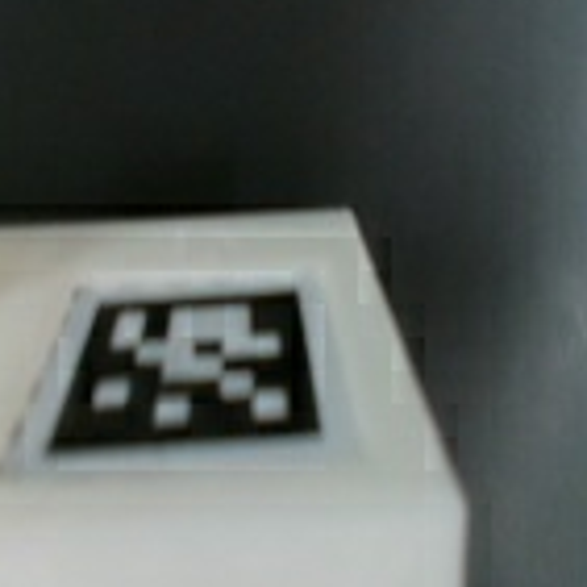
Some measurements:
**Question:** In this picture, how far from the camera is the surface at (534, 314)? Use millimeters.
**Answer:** ~107 millimeters

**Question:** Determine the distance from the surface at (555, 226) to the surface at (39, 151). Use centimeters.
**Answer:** ~7.9 centimeters

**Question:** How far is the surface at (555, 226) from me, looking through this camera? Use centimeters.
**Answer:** ~10.6 centimeters

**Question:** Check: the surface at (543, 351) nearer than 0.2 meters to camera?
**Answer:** yes

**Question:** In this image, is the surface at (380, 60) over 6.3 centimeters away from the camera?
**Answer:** yes

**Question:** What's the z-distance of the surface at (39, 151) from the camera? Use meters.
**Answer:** ~0.093 meters

